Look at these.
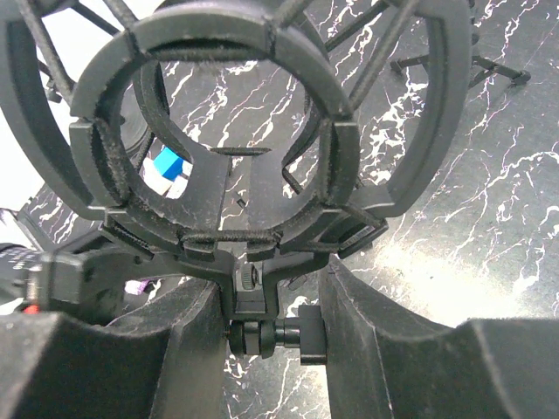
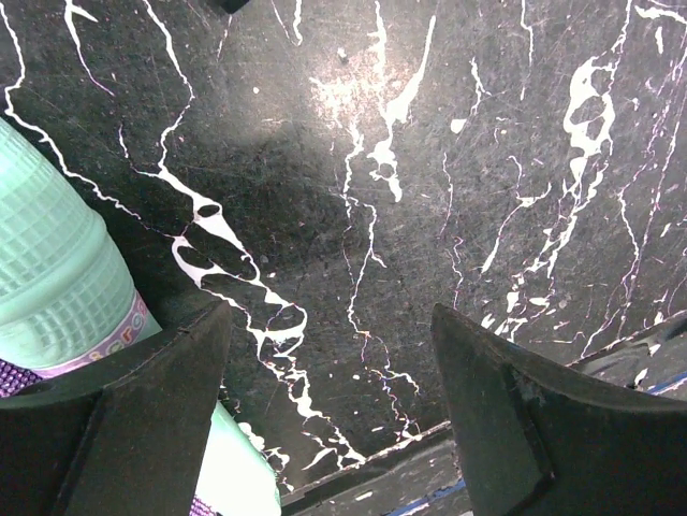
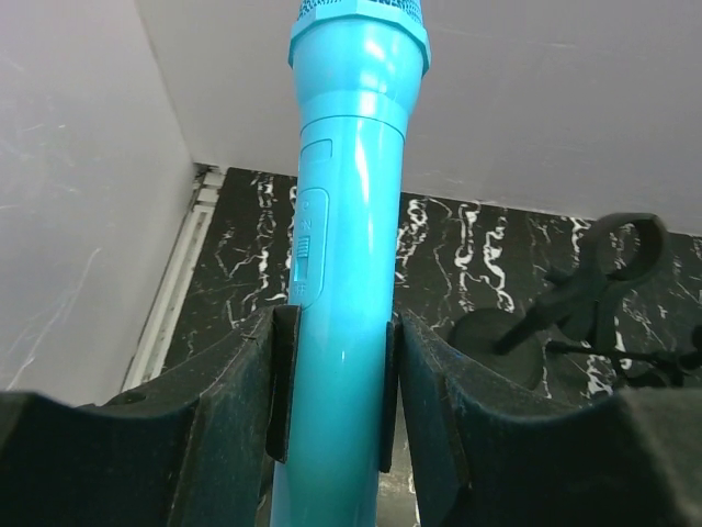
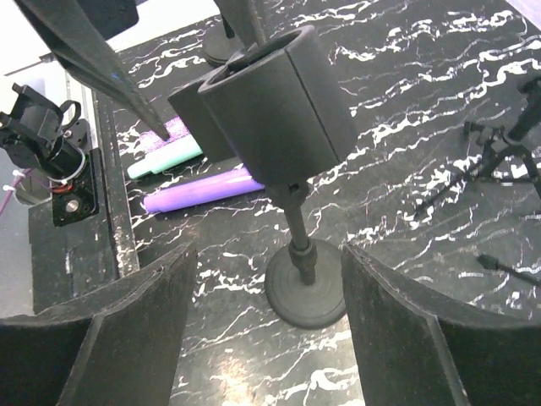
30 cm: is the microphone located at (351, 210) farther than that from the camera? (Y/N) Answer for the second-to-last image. N
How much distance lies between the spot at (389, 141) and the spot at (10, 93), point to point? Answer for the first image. approximately 43.0 cm
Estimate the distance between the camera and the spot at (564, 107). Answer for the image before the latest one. approximately 47.0 cm
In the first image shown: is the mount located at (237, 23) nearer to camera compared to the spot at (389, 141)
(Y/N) Y
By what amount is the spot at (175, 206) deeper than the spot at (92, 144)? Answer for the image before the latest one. approximately 20.2 cm
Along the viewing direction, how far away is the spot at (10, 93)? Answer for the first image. approximately 6.8 cm
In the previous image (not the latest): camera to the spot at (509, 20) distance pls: approximately 39.8 cm
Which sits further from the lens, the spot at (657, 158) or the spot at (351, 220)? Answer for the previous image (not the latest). the spot at (657, 158)
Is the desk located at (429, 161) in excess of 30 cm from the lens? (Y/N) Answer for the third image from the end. N
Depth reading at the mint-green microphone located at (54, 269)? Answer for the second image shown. approximately 11.1 cm
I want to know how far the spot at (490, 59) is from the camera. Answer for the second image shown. approximately 14.8 cm
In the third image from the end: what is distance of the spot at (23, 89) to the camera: approximately 11.2 cm
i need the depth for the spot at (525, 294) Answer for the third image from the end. approximately 22.8 cm
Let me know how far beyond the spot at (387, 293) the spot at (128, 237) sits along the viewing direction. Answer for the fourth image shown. approximately 38.8 cm
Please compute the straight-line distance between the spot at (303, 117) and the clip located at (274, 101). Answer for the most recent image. approximately 1.0 cm
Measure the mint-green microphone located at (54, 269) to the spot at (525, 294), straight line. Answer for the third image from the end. approximately 21.4 cm
